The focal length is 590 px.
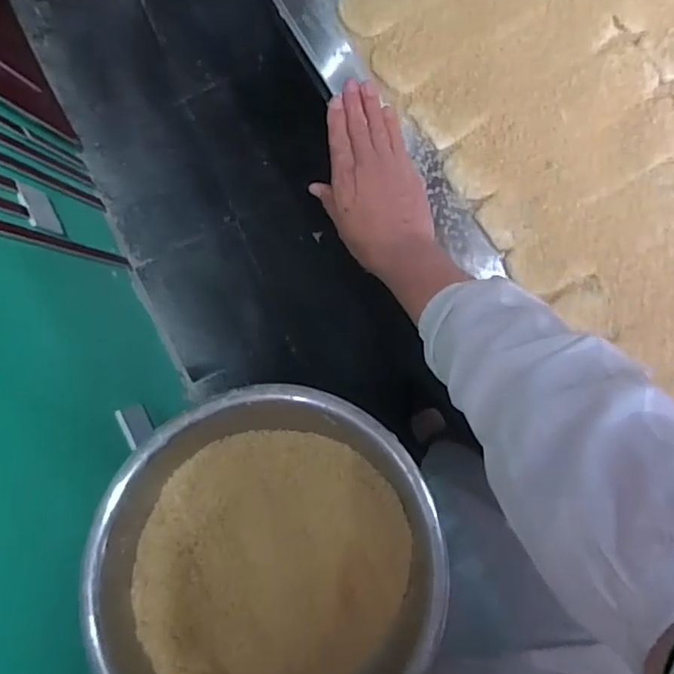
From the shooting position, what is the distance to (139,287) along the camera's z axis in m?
1.404

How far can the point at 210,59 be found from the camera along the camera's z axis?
1385 millimetres

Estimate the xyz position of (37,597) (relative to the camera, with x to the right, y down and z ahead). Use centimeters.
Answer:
(-32.3, 28.2, 63.9)

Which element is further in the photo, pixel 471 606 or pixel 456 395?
pixel 471 606

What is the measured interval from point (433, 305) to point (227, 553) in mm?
346

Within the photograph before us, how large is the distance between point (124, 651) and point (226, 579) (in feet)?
0.355

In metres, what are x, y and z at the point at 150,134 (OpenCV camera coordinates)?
(-0.446, -0.481, 1.426)

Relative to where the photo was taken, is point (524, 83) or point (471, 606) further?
point (471, 606)

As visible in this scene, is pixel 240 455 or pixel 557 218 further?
pixel 240 455

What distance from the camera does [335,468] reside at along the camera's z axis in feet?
2.043

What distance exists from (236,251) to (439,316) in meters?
1.033

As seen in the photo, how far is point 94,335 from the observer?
1.051 metres

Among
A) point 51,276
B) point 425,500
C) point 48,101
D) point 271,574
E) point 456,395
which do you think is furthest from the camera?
point 48,101

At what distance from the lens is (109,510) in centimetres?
57.4

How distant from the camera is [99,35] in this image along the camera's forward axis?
1429mm

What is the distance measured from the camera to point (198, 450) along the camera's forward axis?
62.2 centimetres

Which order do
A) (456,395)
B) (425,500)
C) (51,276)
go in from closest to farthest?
1. (456,395)
2. (425,500)
3. (51,276)

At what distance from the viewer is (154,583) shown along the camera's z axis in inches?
23.17

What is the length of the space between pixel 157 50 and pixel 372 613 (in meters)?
1.354

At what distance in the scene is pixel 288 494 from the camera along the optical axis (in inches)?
24.62

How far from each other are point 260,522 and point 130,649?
0.163 metres

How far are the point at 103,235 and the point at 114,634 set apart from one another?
0.985m

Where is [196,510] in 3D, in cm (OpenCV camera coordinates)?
(-14.6, 18.1, 61.6)
